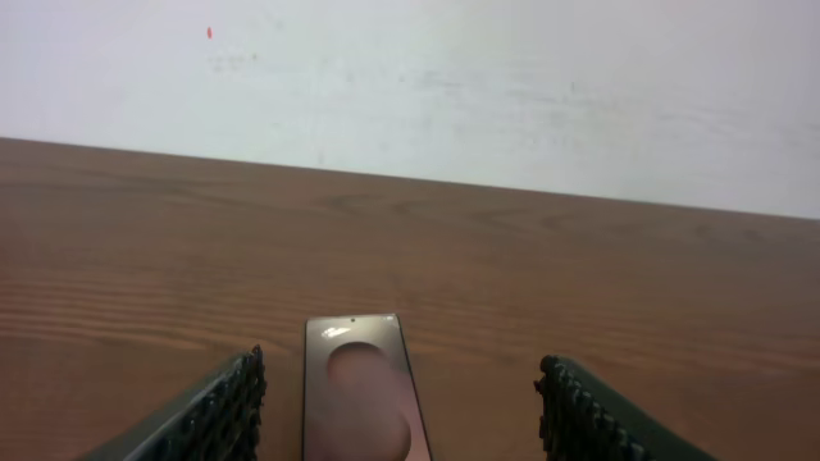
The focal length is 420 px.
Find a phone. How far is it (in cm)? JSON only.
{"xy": [363, 423], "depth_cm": 26.3}
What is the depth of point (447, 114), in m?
0.584
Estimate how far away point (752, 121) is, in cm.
63.1
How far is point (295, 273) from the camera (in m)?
0.393
